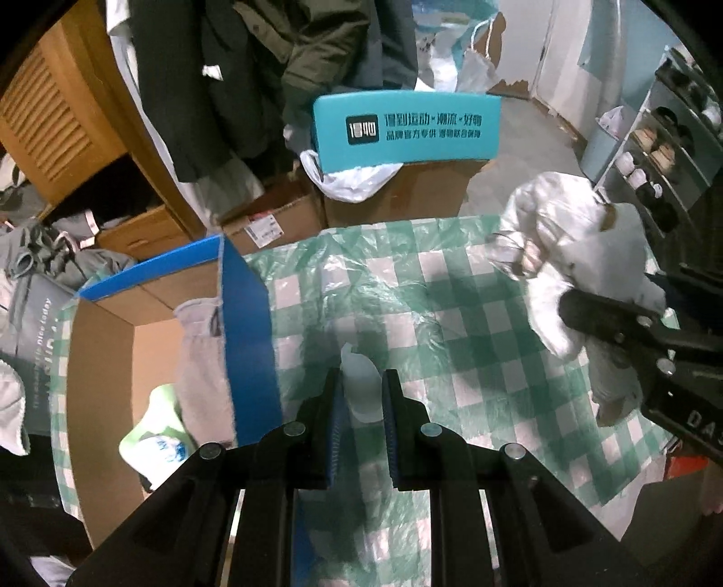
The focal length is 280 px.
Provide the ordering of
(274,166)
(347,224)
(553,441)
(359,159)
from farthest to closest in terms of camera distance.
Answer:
1. (274,166)
2. (347,224)
3. (359,159)
4. (553,441)

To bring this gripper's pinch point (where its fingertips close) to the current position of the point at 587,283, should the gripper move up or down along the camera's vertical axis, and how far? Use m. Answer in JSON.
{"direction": "up", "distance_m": 0.044}

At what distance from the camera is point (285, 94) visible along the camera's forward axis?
338 mm

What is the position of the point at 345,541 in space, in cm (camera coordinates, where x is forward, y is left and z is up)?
(18.7, 1.3, -22.0)

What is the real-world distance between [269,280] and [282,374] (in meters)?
0.107

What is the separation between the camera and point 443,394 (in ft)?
0.820

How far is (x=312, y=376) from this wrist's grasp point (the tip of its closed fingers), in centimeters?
13.5

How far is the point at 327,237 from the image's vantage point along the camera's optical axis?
11.54 inches

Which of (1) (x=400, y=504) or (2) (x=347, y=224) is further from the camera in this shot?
(2) (x=347, y=224)

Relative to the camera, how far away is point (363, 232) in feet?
0.978

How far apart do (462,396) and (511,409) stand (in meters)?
0.061

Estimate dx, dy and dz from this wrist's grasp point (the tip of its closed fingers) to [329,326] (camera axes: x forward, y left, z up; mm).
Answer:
(133, 29, 14)

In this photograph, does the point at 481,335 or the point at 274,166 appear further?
the point at 274,166

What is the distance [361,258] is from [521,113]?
1605 mm

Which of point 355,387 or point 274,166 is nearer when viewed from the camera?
point 355,387

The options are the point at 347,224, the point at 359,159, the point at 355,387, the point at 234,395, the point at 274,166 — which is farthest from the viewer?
the point at 274,166

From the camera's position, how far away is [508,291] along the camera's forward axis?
292mm

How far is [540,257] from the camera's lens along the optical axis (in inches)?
4.46

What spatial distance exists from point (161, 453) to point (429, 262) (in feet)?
1.064

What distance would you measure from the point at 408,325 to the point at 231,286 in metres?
0.170

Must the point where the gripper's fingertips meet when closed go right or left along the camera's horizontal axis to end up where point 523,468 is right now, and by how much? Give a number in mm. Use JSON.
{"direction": "right", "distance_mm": 41}

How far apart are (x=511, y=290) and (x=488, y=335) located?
6.8cm

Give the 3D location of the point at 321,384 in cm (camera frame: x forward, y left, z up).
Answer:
(24.9, 3.6, -7.5)

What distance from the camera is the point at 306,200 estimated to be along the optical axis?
0.625 meters

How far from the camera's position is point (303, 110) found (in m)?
0.348

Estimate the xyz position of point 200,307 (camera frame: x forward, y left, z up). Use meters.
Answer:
(0.221, 0.143, -0.003)

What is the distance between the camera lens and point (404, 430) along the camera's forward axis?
76mm
